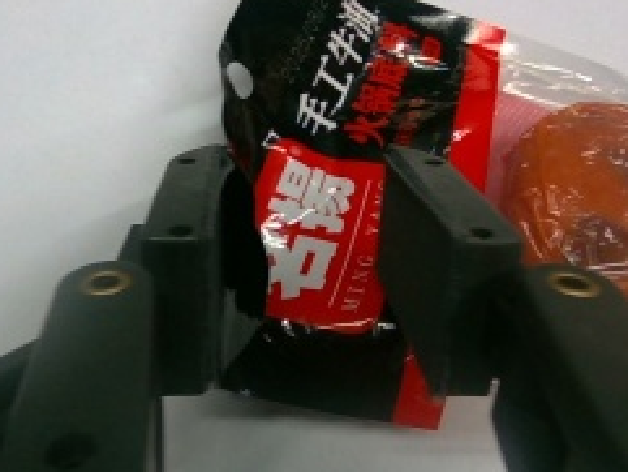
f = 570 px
1. Which is at less depth: point (321,69) or point (79,282)?
1) point (321,69)
2) point (79,282)
2
2. Quick one: depth of point (569,209)?
1) 11.3 cm
2) 26.7 cm
3) 41.0 cm
4) 17.4 cm
1
3. If I drew a straight line from point (569,209) to point (251,178), how long would it be?
1) 11.3 cm
2) 6.2 cm
2
4. Are the camera and point (251,178) separated by more than 8 cm?
1) No
2) Yes
2
5. So how far away from us is point (92,176) in this picture?
1) 5.6 cm
2) 2.6 cm
3) 12.0 cm
4) 1.2 cm
3
6. What depth would a depth sensor at the camera report for point (433,455)?
1) 21.8 cm
2) 46.2 cm
3) 10.3 cm
3
